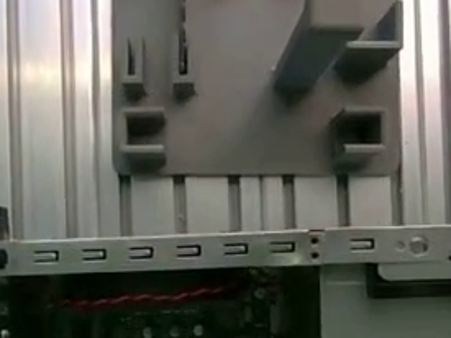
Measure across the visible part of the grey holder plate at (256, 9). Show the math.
Physical size: about 19.9 cm
Edge pixels: (114, 23), (401, 20)
Size in pixels = sqrt((401 - 114)^2 + (23 - 20)^2) = 287 px
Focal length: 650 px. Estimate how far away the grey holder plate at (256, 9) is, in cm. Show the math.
Depth = focal length * physical size / size in pixels = 650 * 19.9 / 287 = 45.1 cm
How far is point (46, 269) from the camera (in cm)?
30.0
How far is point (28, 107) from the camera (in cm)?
47.1
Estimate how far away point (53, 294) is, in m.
0.46
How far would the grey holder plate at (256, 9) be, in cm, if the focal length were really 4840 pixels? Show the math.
Depth = focal length * physical size / size in pixels = 4840 * 19.9 / 287 = 335.6 cm
